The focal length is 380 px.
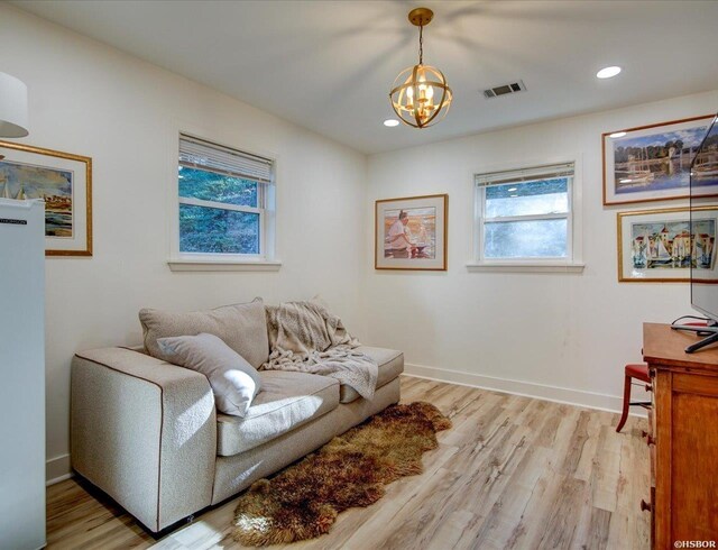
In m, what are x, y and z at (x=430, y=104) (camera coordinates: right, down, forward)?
(0.38, -0.92, 2.06)

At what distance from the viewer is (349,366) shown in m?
2.75

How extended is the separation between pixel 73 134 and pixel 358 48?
1.79m

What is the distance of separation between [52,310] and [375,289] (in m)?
3.13

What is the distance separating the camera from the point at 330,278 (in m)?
4.19

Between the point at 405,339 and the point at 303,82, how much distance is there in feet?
9.30

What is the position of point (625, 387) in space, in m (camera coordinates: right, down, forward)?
(1.95, 0.82, 2.79)

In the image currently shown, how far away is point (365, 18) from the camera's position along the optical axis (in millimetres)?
2115

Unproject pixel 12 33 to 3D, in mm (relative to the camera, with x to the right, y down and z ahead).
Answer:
(-1834, -1281, 2025)

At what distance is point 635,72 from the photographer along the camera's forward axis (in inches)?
104

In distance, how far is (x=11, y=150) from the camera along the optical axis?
2.02m

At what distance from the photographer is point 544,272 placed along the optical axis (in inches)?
140

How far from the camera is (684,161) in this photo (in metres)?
2.98

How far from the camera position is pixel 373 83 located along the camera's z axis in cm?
285

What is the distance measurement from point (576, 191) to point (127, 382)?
3.66 metres

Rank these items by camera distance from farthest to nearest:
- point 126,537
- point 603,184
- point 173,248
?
point 603,184, point 173,248, point 126,537

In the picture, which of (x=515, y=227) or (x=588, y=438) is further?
(x=515, y=227)

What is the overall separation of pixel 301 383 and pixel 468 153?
2912 millimetres

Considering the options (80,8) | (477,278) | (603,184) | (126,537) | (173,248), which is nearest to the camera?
(126,537)

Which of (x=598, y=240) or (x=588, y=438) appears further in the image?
(x=598, y=240)

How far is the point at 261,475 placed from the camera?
2.07 metres

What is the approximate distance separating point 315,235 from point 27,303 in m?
2.65

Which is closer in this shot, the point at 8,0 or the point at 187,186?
the point at 8,0
